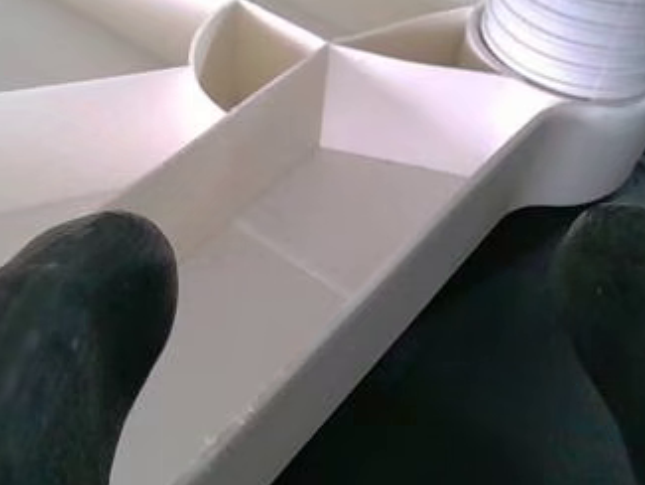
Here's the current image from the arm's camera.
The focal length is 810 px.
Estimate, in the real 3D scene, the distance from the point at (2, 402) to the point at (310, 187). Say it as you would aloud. One hundred twenty-six millimetres.
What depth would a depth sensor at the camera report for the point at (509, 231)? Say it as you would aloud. One hundred ninety-two millimetres.
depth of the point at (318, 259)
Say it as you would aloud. One hundred sixty-eight millimetres.
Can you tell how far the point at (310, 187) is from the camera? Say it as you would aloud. One hundred eighty-two millimetres.
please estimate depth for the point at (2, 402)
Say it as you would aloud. Sixty-one millimetres.
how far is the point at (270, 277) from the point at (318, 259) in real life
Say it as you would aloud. Eleven millimetres.
